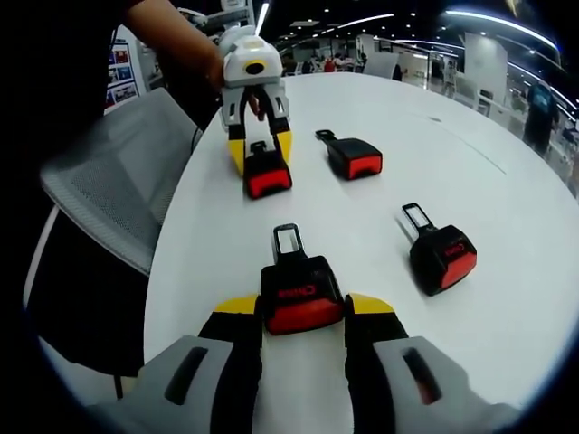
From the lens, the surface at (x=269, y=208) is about 20.4 centimeters away.
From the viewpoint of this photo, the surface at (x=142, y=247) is 18.1 centimeters away.
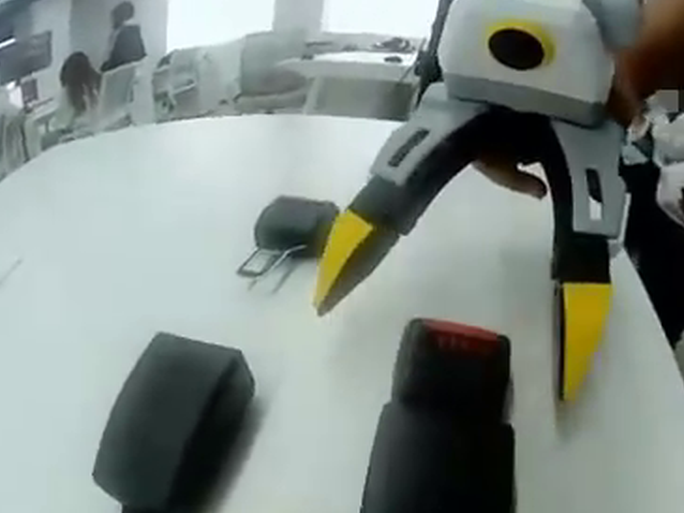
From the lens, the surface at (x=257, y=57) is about 400.3 centimeters away.
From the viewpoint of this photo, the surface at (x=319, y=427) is 16.2 centimeters away.
